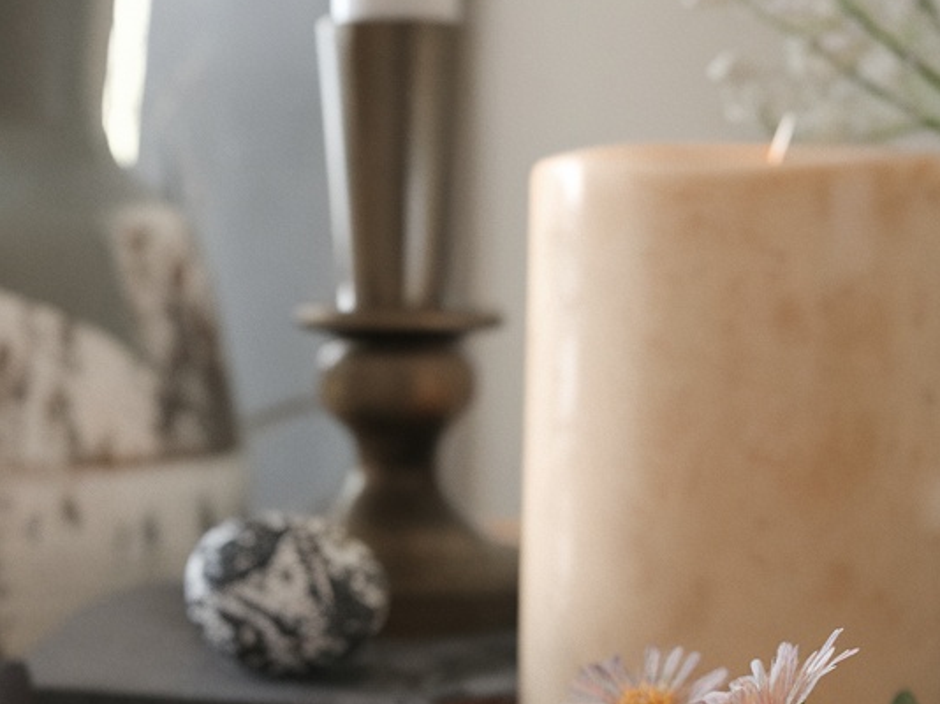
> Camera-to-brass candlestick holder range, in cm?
92.4 centimetres
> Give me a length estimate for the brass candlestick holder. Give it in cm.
18.0 centimetres
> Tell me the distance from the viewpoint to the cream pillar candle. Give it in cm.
72.5 centimetres
